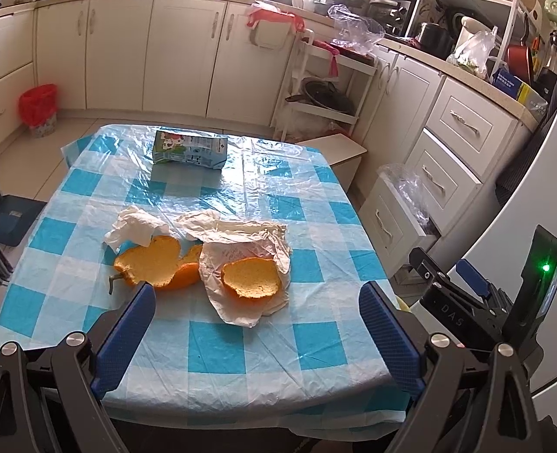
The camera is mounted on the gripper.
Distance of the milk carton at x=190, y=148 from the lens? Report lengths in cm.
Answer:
Approximately 39.8 cm.
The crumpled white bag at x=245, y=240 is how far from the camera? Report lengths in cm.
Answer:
31.4 cm.
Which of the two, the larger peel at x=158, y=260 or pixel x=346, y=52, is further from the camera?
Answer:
I think pixel x=346, y=52.
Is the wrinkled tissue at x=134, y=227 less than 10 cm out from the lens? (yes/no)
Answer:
No
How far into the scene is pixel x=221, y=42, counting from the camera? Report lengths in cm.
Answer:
106.9 cm.
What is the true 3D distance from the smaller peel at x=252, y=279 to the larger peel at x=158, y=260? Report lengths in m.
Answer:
About 0.107 m, straight-line.
